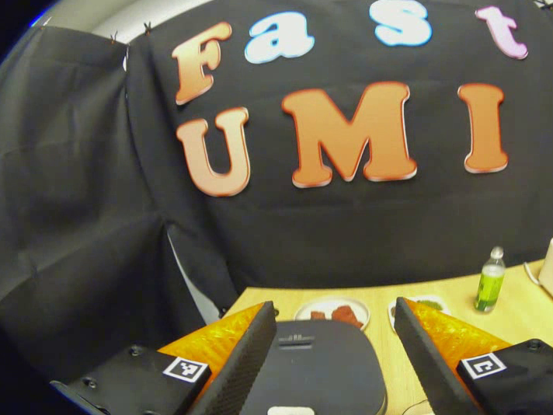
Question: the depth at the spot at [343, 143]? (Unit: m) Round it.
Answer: The camera is 0.67 meters from the spot at [343, 143].

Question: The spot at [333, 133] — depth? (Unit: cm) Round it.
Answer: That's 67 centimeters.

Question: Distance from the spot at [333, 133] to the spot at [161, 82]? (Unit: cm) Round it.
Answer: Roughly 81 centimeters.

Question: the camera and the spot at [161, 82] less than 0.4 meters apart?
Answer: Nope.

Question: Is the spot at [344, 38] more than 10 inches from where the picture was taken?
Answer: Yep.

